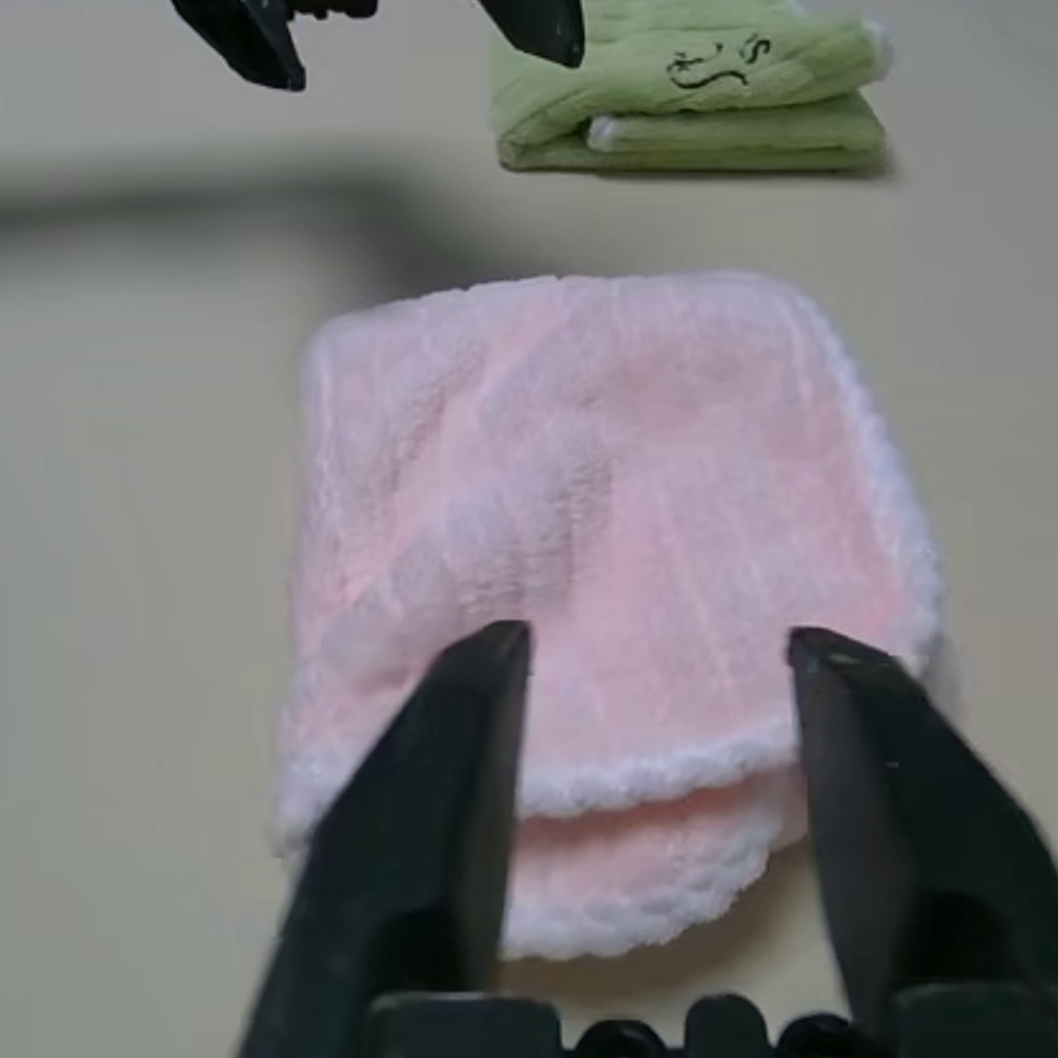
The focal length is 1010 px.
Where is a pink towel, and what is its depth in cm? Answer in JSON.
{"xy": [641, 466], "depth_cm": 23.5}
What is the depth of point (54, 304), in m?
0.34
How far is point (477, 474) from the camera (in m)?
0.23
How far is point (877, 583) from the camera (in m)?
0.22
